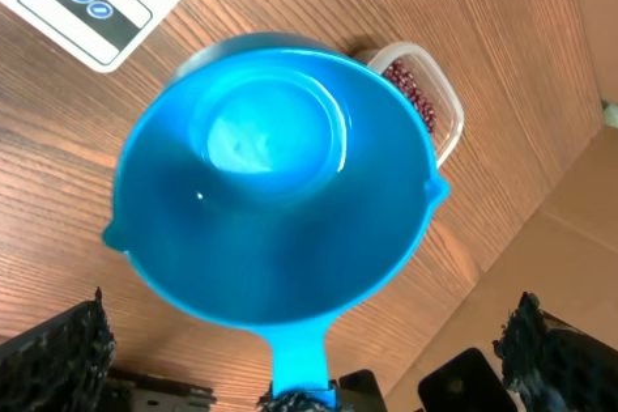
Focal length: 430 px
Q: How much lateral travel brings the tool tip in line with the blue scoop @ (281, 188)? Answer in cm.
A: 1.3 cm to the left
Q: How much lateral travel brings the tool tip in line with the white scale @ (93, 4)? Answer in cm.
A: 15.7 cm to the left
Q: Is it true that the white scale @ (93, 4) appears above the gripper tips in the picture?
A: yes
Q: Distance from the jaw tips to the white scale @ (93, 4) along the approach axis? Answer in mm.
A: 249 mm
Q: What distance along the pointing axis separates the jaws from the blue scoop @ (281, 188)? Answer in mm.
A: 74 mm
